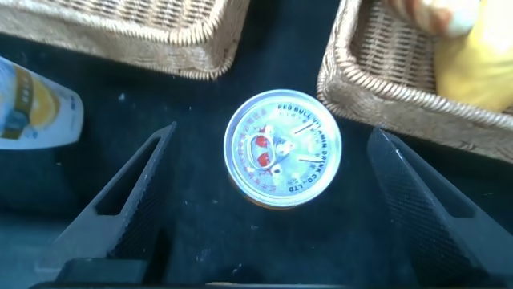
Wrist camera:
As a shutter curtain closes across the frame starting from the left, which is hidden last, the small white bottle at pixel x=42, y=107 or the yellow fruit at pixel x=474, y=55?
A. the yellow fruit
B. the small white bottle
A
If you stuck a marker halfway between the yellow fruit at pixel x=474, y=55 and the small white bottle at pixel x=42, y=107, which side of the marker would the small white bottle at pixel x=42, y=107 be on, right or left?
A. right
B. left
B
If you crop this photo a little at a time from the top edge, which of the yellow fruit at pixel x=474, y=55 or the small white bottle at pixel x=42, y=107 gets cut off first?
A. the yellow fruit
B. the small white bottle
A
